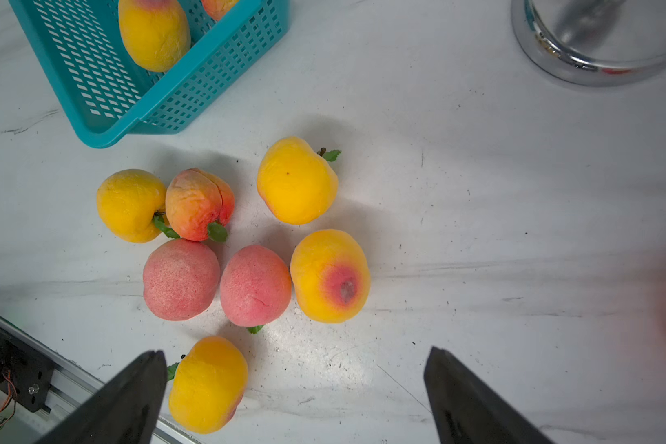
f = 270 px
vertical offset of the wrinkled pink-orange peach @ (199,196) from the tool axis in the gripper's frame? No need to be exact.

down: 2 centimeters

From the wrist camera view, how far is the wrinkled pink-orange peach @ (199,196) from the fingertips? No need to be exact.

around 21 centimeters

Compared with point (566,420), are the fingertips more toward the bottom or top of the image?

top

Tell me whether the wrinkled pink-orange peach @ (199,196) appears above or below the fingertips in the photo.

above

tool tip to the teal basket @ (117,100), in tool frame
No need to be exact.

left: 20 centimeters, up: 5 centimeters, forward: 27 centimeters

